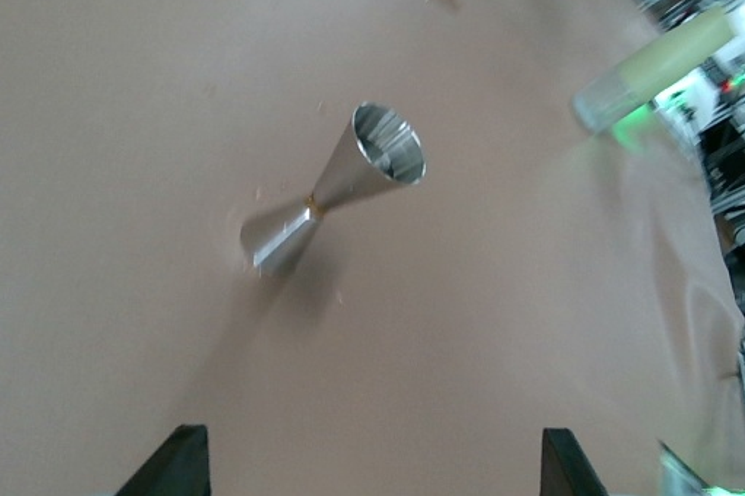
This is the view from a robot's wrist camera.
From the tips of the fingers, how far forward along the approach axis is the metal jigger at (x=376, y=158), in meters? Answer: 0.136 meters in the pointing direction.
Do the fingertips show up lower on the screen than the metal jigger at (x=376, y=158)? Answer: Yes.
